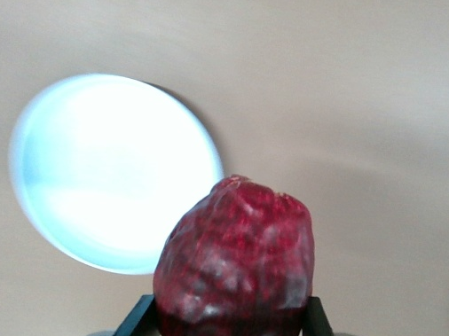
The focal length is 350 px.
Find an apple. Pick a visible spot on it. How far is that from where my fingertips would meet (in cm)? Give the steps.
Where the fingertips would meet: pixel (229, 323), depth ≈ 16.4 cm
Apple: pixel (233, 276), depth ≈ 12.0 cm
Forward = object depth − fingertip depth = 12.0 − 16.4 = -4.4 cm
Right of the fingertips ≈ 0.4 cm
Down from the fingertips ≈ -3.4 cm
Straight-line distance = √(forward² + right² + down²) = √((-4.4)² + 0.4² + (-3.4)²) = 5.6 cm
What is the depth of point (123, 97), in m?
0.32
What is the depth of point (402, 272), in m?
0.39
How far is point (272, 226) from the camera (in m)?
0.13
